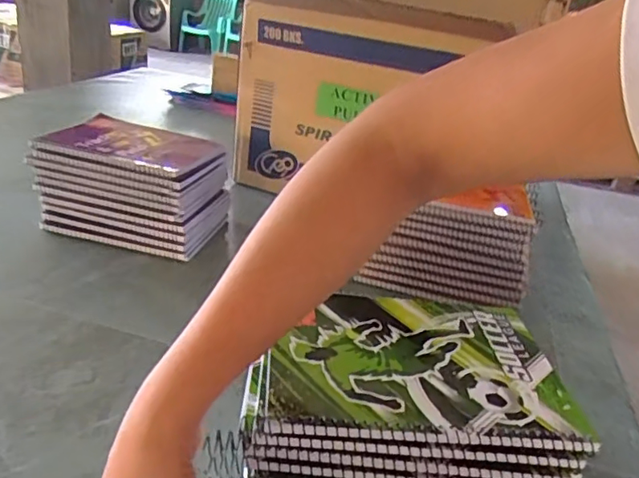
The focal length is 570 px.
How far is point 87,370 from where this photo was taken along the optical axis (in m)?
0.502

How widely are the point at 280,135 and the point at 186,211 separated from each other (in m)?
0.272

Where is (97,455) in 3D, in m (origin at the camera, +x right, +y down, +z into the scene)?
(-0.164, 0.160, 0.418)

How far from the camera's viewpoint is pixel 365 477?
337mm

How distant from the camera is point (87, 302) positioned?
23.59 inches

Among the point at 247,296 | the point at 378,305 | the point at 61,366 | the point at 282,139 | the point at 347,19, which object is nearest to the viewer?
the point at 247,296

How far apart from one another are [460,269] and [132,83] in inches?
48.63

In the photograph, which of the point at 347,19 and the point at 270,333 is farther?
the point at 347,19

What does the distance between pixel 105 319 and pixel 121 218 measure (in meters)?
0.175

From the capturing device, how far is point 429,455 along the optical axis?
1.077 ft

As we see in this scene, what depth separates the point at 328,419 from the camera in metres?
0.320

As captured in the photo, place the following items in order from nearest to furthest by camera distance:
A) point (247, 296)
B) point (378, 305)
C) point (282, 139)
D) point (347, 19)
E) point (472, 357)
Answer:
point (247, 296) → point (472, 357) → point (378, 305) → point (347, 19) → point (282, 139)

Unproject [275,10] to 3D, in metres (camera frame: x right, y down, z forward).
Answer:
(-0.063, -0.326, 0.809)

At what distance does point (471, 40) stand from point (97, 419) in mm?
641

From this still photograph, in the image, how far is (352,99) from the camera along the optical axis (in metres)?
0.852

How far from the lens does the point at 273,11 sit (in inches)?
32.18

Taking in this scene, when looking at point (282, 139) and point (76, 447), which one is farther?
point (282, 139)

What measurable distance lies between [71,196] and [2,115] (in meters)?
0.637

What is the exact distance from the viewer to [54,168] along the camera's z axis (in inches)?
27.77

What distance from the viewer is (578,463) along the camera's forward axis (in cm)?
33.7

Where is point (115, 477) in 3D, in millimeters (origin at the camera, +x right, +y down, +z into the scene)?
(-102, 119, 283)

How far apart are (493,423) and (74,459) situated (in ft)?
0.973

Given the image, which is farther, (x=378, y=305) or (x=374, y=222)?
(x=378, y=305)
